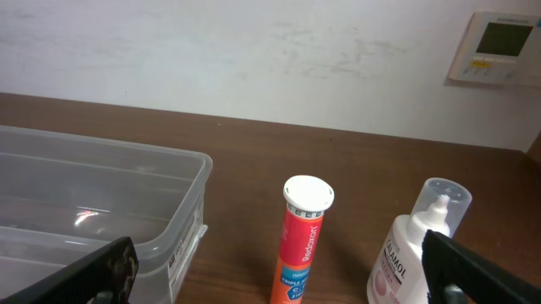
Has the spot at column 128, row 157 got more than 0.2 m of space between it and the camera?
yep

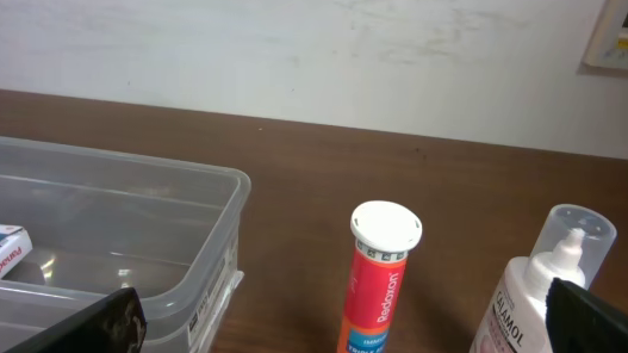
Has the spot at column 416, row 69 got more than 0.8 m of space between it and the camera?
nope

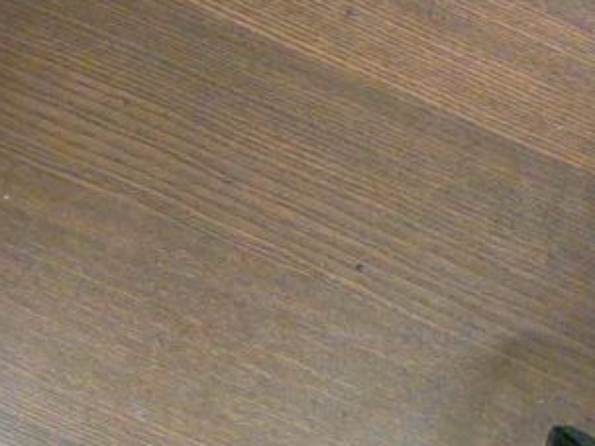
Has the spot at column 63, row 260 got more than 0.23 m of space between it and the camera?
yep

